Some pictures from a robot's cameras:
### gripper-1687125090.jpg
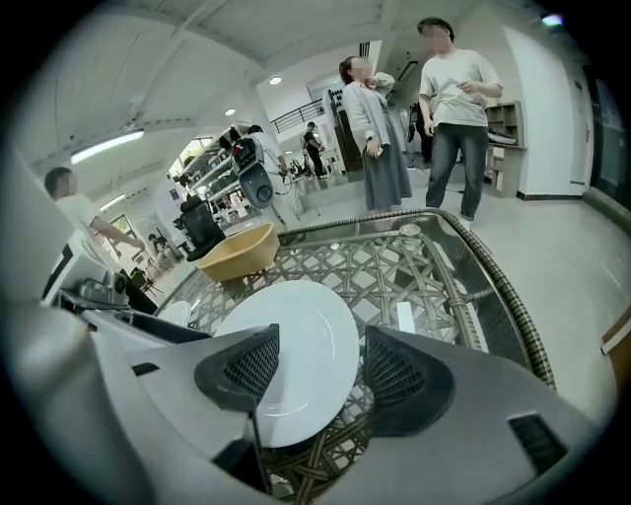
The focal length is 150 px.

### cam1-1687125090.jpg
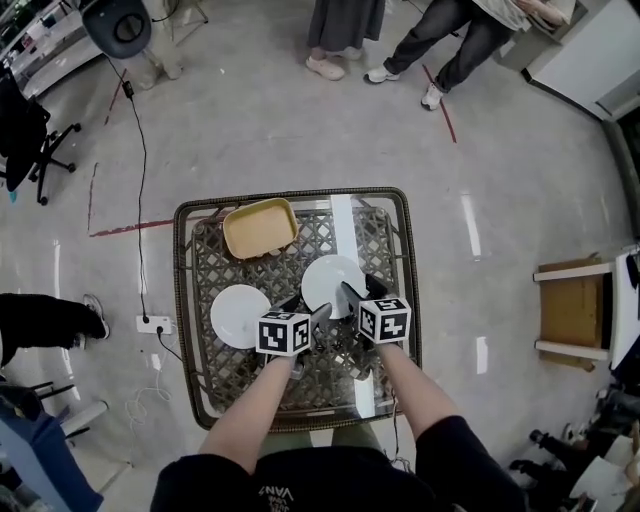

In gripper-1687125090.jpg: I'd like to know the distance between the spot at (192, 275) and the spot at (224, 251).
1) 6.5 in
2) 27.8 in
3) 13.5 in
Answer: 1) 6.5 in
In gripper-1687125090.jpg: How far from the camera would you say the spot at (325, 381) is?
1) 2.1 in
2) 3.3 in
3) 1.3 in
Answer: 2) 3.3 in
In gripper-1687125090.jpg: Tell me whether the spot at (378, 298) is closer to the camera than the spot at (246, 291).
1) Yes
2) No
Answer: 1) Yes
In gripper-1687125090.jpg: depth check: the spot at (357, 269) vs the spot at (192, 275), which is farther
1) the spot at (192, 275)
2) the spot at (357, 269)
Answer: 1) the spot at (192, 275)
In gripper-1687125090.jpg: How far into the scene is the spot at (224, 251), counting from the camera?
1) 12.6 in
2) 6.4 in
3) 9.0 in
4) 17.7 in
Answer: 1) 12.6 in
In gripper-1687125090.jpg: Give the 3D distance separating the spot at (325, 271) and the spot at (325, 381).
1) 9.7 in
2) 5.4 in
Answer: 2) 5.4 in
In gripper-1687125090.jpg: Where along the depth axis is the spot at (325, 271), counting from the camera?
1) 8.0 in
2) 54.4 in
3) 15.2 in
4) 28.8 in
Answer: 1) 8.0 in
